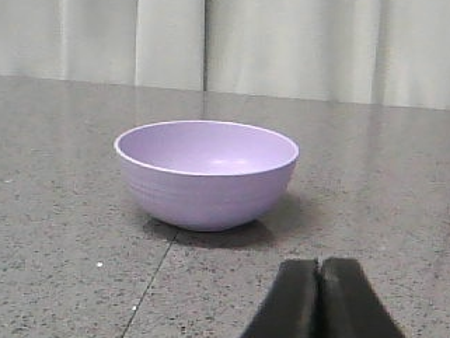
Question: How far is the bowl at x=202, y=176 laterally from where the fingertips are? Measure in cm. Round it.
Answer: Close to 8 cm to the left.

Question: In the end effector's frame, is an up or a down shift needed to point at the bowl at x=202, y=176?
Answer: You'd move down.

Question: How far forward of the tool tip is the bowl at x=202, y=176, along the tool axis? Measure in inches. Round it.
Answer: Around 12 in to go.

